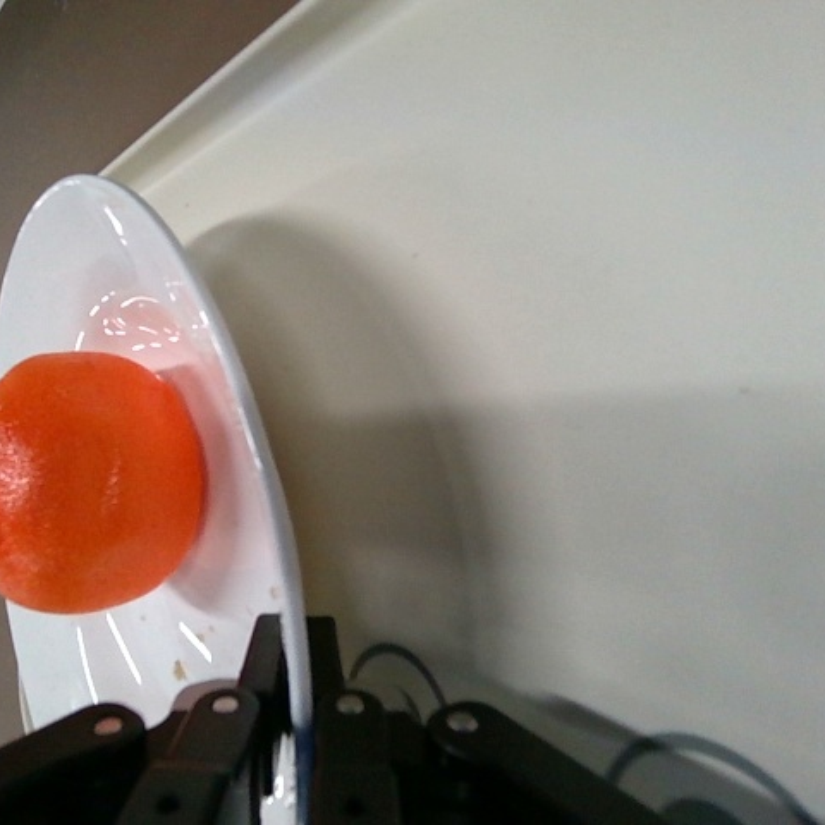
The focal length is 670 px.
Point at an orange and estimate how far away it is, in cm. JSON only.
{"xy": [79, 490], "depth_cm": 16.2}
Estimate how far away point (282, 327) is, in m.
0.19
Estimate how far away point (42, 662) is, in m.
0.28
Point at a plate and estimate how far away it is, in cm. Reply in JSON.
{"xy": [98, 279], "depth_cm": 21.3}
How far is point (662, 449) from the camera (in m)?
0.10
